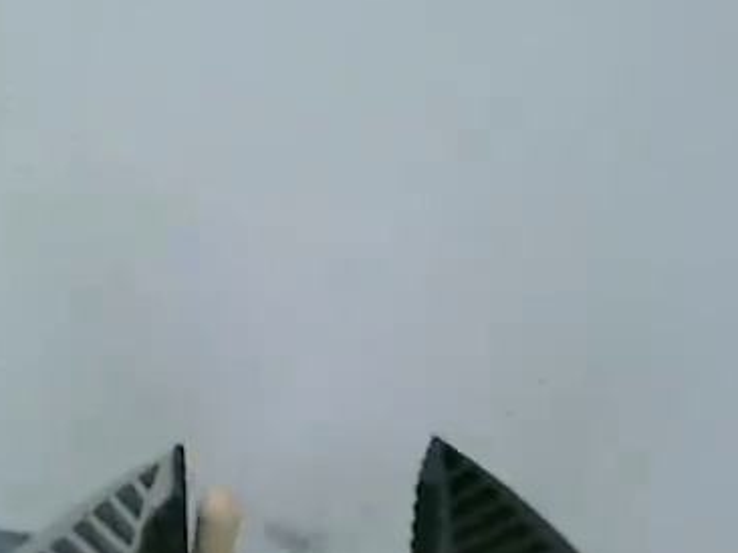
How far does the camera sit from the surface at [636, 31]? 33.0 centimetres
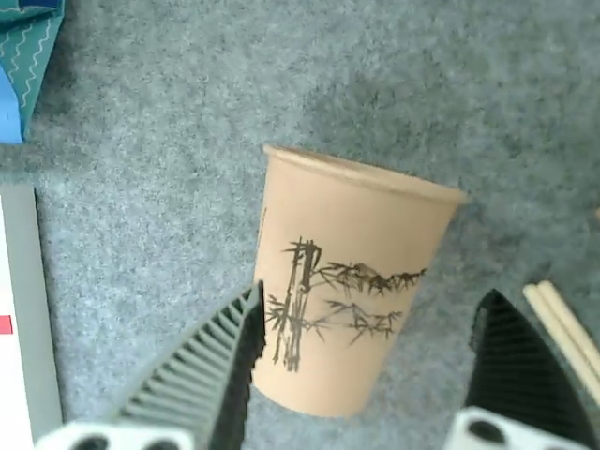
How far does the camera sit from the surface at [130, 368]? 22.1 centimetres
